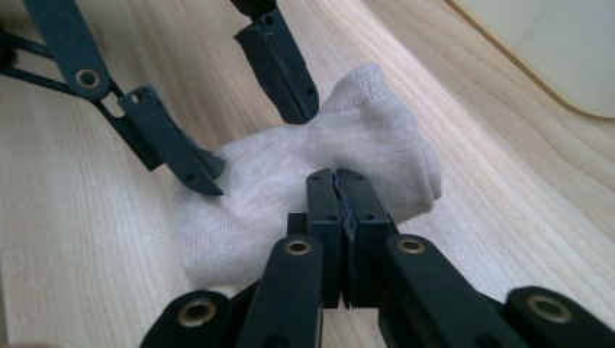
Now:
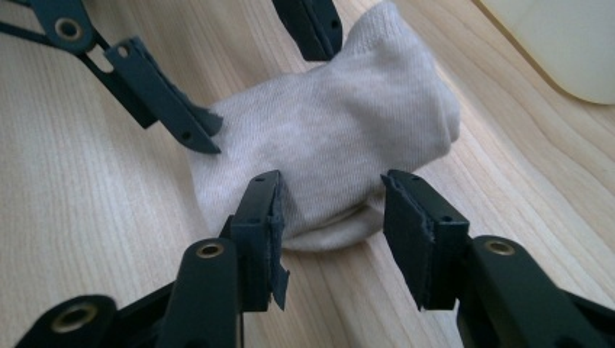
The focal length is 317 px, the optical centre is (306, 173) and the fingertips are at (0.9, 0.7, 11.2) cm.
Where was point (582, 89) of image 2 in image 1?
[591, 106]
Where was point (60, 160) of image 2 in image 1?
[86, 200]
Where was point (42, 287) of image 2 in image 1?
[70, 325]
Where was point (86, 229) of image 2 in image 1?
[111, 266]
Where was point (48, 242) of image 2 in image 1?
[76, 280]
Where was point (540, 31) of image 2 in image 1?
[542, 52]
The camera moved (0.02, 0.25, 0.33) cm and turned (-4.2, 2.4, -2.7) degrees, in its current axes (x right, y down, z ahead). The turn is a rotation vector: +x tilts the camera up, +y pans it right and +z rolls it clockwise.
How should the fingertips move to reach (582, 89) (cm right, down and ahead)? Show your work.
Same point in image 1: (591, 106)
Lens distortion: small
With the camera's turn undone = (591, 106) rotated by (4.2, -2.4, 2.7) degrees = (575, 97)
Shift in y = 97 - 89 = 8 px, too small to triangulate
Depth ≈ 14.0 cm
Right of the camera = (x - centre x) × depth / focal length = (582 - 306) × 14.0 / 317 = 12.2 cm
Down from the camera = (y - centre y) × depth / focal length = (89 - 173) × 14.0 / 317 = -3.7 cm
From the fingertips = (right, down, depth) - fingertips = (12.2, -3.7, 14.0) - (0.9, 0.7, 11.2) = (11.3, -4.4, 2.8) cm
Between the fingers? no
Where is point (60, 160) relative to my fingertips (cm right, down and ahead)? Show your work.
Same point in image 1: (86, 200)
Lens distortion: small
With the camera's turn undone = (86, 200) rotated by (4.2, -2.4, 2.7) degrees = (66, 166)
Shift in x = 66 - 60 = 6 px, too small to triangulate
Depth ≈ 12.6 cm
Right of the camera = (x - centre x) × depth / focal length = (60 - 306) × 12.6 / 317 = -9.8 cm
Down from the camera = (y - centre y) × depth / focal length = (160 - 173) × 12.6 / 317 = -0.5 cm
From the fingertips = (right, down, depth) - fingertips = (-9.8, -0.5, 12.6) - (0.9, 0.7, 11.2) = (-10.7, -1.2, 1.4) cm
Between the fingers? no
